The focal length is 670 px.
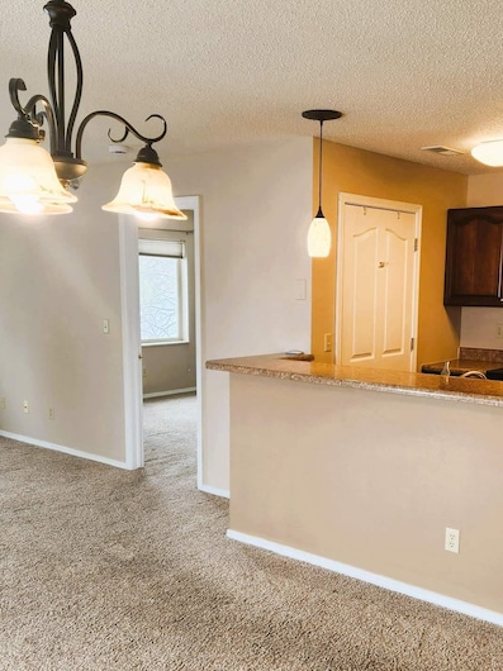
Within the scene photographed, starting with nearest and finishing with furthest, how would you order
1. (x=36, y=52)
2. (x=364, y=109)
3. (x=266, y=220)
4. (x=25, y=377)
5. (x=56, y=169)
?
1. (x=56, y=169)
2. (x=36, y=52)
3. (x=364, y=109)
4. (x=266, y=220)
5. (x=25, y=377)

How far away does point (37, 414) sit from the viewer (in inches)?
245

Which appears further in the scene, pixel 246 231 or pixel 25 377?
pixel 25 377

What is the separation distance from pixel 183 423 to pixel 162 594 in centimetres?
387

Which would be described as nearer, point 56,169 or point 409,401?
point 56,169

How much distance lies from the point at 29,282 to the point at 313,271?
3060 mm

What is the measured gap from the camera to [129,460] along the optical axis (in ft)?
17.8

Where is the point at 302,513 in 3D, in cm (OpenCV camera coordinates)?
(28, 97, 362)

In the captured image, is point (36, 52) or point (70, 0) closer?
point (70, 0)

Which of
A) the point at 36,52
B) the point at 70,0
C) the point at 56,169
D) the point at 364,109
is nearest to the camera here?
the point at 56,169

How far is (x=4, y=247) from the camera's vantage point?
6.32 metres

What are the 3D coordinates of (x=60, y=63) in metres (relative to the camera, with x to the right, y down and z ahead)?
(-0.45, -0.65, 1.70)

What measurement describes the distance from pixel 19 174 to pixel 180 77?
1.71m

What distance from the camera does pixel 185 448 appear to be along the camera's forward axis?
19.8ft

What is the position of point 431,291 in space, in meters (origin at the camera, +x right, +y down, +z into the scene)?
(1.38, -0.33, 5.11)

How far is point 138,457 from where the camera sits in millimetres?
5435

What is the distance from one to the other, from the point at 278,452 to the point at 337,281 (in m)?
1.24

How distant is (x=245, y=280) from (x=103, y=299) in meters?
1.50

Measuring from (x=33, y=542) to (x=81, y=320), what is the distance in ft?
7.12

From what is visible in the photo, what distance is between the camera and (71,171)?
1.75 m

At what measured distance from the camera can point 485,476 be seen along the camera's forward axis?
2921mm

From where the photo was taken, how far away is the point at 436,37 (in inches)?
97.3

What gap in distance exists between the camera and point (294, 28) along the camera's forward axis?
2.44m
